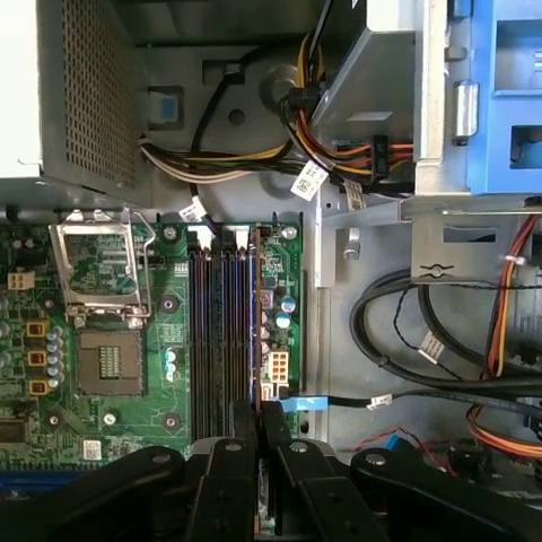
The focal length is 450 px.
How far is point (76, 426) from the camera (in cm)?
28.5
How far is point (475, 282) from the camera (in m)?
0.224
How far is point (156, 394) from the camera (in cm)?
28.1
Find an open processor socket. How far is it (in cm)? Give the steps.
Position in the image: (110, 361)
Endpoints: (78, 363), (141, 363)
Span in pixels = 141 - 78 = 63 px
Physical span ≈ 4.0 cm
Depth = focal length · physical span / span in pixels = 450 · 4.0 / 63 = 28.6 cm
